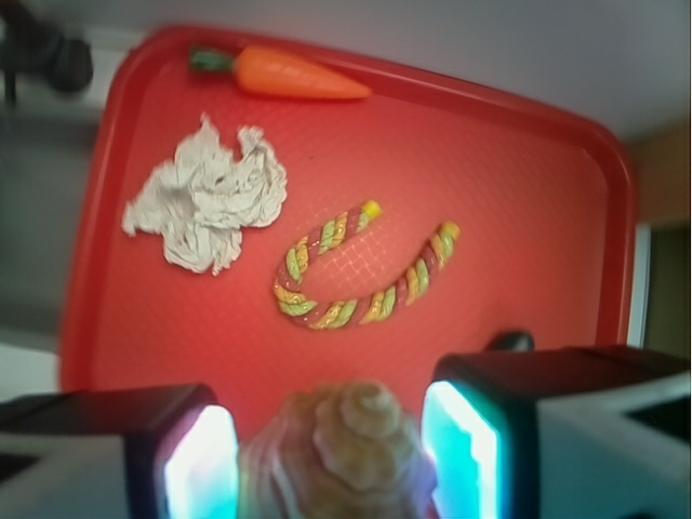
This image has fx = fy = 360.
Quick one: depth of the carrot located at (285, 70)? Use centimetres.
23.0 cm.

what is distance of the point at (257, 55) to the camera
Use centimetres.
22.7 cm.

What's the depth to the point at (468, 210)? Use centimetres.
25.7 cm.

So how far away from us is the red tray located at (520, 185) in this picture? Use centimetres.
26.2 cm.

